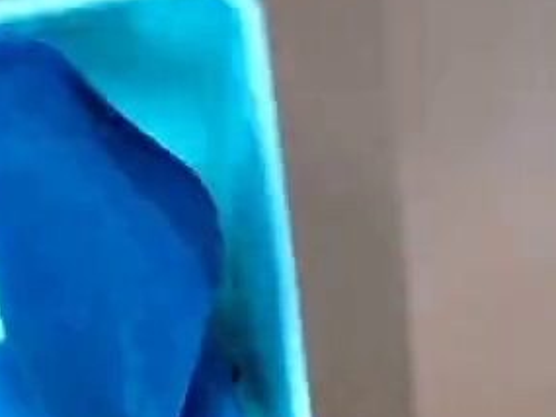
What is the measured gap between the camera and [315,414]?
0.323m

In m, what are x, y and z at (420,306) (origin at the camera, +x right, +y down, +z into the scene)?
(0.057, 0.041, 0.319)

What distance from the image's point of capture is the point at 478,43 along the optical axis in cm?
29.4

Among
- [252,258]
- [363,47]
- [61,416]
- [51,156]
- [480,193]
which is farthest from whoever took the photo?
[480,193]

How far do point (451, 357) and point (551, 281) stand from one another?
51mm

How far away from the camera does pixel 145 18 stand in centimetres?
24.4

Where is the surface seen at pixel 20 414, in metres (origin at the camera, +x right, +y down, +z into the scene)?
(-0.062, 0.050, 0.175)

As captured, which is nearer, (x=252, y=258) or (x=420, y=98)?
(x=252, y=258)

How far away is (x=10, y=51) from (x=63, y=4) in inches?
1.17

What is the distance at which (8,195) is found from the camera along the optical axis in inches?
6.49

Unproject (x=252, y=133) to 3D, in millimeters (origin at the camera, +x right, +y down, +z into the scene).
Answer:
(-7, -18, 186)

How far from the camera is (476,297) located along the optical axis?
32.3 centimetres

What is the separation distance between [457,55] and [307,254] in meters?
0.093

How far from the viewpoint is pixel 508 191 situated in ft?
1.026

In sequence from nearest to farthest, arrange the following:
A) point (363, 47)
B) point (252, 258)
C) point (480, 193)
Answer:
1. point (252, 258)
2. point (363, 47)
3. point (480, 193)

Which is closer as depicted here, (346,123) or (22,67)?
(22,67)

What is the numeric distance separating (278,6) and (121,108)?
0.218ft

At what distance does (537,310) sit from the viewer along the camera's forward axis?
13.00 inches

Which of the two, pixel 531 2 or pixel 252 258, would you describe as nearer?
pixel 252 258

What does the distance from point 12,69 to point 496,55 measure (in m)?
0.187

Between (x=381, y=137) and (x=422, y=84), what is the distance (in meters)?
0.024

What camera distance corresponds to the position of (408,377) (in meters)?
0.327

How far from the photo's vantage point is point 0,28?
0.631 feet
